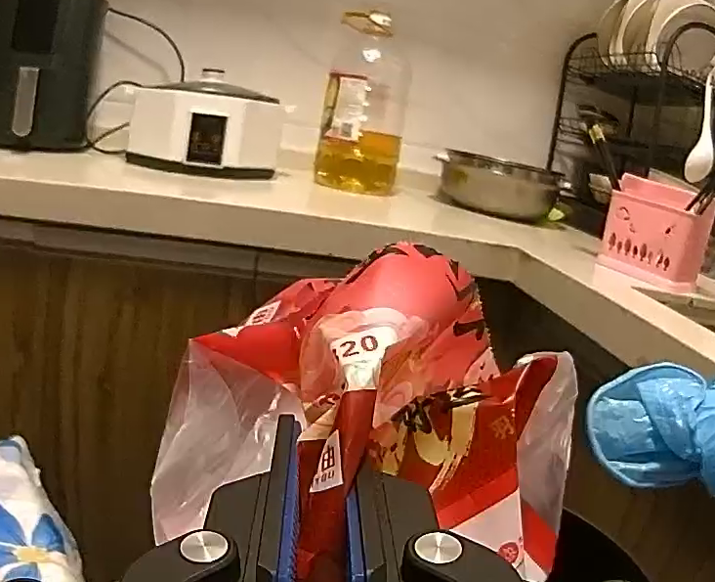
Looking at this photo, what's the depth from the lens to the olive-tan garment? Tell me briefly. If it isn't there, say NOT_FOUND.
NOT_FOUND
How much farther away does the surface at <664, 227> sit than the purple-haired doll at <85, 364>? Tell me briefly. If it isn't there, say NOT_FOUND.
NOT_FOUND
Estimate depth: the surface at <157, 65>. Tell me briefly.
Roughly 1.127 metres.
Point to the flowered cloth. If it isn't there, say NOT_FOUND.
<7, 477>
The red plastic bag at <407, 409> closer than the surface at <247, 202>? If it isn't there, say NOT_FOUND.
Yes
